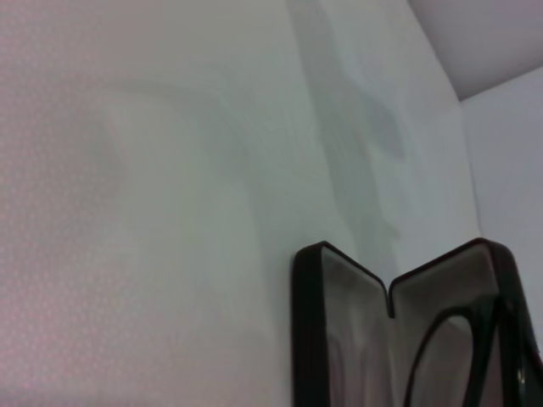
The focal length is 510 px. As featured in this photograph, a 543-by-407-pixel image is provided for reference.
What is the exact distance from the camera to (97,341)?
148 mm

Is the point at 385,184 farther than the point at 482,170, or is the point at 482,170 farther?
the point at 482,170

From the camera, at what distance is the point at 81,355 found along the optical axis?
0.469 feet

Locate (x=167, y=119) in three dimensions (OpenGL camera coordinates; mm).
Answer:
(-43, 33, -200)

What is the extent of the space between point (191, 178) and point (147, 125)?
0.027 meters

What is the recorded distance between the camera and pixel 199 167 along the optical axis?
0.210 meters

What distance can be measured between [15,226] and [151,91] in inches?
3.16

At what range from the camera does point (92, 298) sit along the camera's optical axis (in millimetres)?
150

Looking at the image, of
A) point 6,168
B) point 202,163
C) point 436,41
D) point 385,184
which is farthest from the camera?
point 436,41

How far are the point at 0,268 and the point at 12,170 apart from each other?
2.8cm

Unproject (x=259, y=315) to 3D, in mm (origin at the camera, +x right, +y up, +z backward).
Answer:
(-8, -46, -215)

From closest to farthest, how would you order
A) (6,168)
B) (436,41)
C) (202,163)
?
(6,168), (202,163), (436,41)

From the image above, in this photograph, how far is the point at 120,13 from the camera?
196mm

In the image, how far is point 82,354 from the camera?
0.143 m

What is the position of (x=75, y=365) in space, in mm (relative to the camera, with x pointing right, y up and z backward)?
(-55, -43, -141)

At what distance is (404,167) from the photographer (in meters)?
0.454

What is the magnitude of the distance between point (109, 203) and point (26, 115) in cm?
3.5

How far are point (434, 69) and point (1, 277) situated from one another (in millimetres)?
668

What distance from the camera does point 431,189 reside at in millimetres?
513

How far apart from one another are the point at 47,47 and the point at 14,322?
0.085 metres

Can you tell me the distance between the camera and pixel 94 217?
0.158m

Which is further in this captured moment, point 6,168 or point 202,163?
point 202,163

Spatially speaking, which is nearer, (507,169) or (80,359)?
(80,359)
